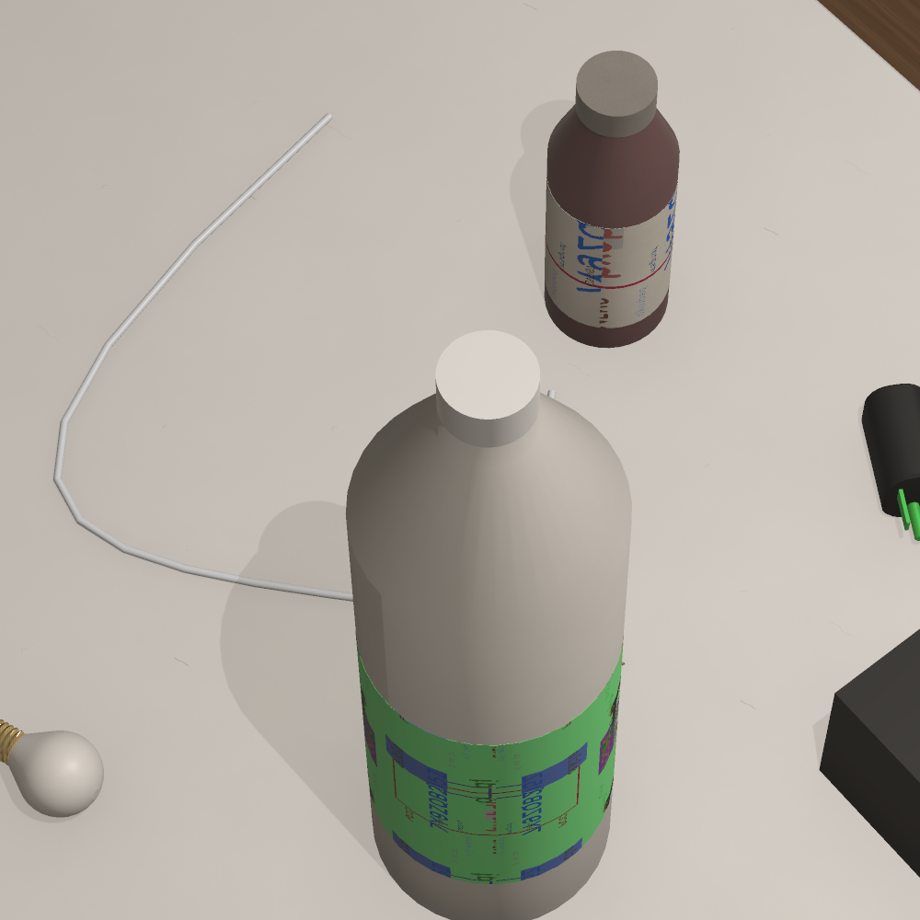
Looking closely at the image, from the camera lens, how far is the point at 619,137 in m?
1.193

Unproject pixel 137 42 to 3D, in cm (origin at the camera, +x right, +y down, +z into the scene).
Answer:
(-13.7, -17.7, 137.6)

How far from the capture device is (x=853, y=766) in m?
1.173

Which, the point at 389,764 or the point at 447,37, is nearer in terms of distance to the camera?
the point at 389,764

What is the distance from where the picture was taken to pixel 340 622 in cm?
123.7

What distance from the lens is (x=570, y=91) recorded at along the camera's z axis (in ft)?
4.464

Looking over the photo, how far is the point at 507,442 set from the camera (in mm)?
932

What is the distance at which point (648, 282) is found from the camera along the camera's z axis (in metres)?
1.264

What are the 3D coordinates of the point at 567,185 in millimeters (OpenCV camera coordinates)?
(40, -103, 1214)

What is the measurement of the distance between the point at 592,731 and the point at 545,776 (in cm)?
2.1

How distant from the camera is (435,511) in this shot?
0.955 m

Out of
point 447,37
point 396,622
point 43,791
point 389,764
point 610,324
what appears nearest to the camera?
point 396,622

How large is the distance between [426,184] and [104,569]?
218 mm

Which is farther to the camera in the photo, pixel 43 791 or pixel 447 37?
pixel 447 37

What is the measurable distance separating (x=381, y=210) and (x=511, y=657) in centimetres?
38.5

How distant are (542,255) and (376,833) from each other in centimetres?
26.9

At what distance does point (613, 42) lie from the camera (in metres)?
1.373
